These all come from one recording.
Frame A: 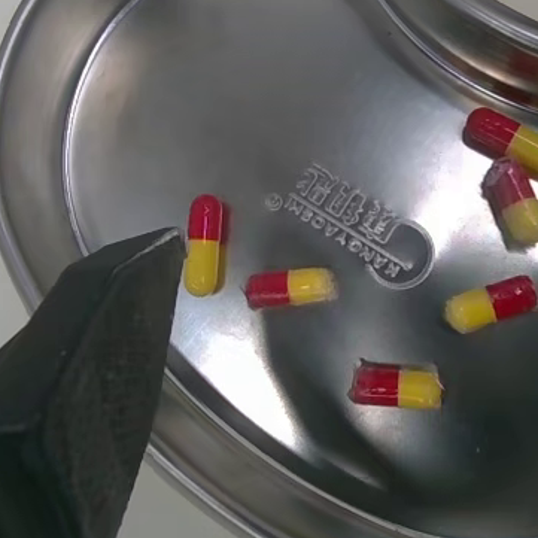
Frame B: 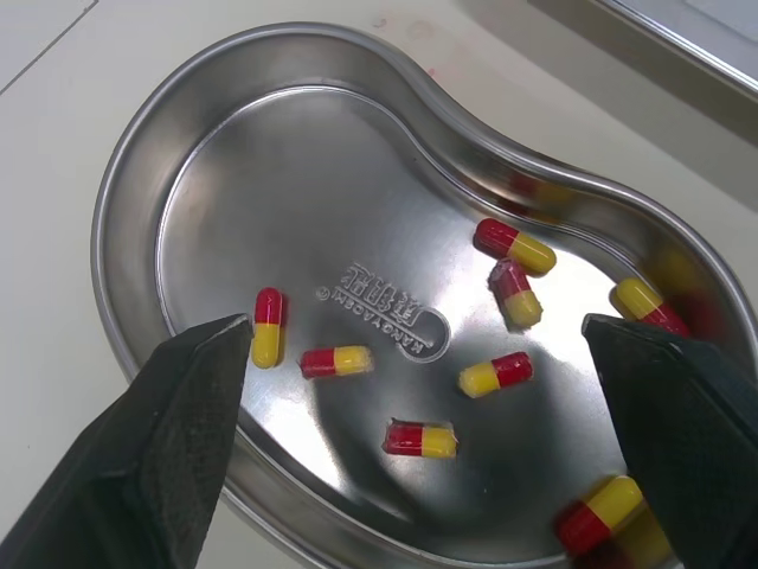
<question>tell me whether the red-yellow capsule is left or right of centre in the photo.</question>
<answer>right</answer>
